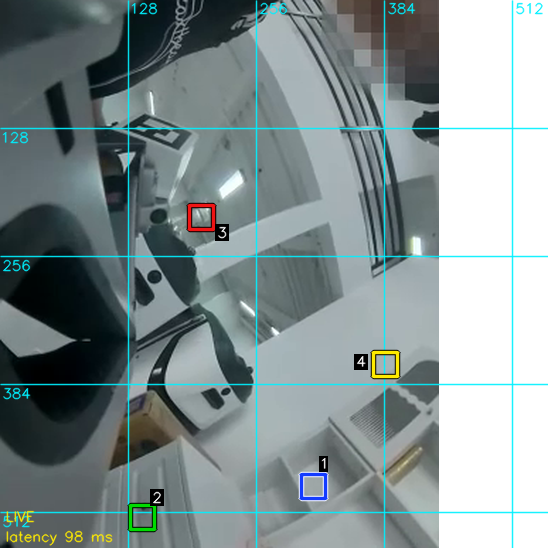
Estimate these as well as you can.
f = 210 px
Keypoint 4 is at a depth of 1029 mm.
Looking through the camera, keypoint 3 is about 1005 mm away.
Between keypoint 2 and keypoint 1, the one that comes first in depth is keypoint 2.
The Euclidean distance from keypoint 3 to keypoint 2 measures 1102 mm.
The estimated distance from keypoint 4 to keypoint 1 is 880 mm.
